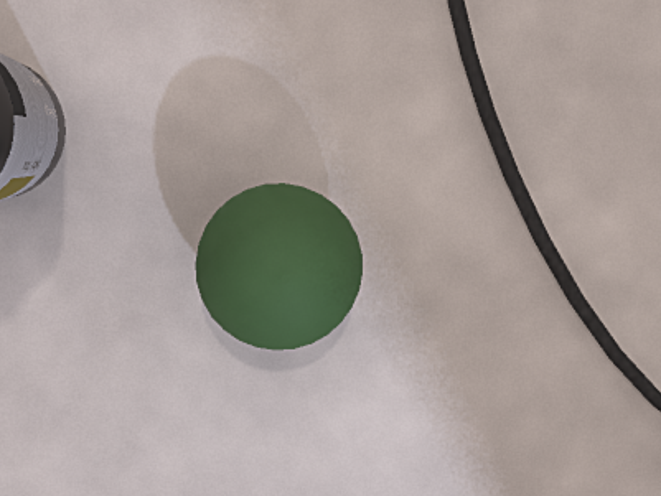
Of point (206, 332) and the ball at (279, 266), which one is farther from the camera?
Point (206, 332).

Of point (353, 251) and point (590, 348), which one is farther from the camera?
Point (590, 348).

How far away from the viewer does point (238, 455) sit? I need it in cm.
32.1 cm.

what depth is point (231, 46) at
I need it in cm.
30.4 cm.

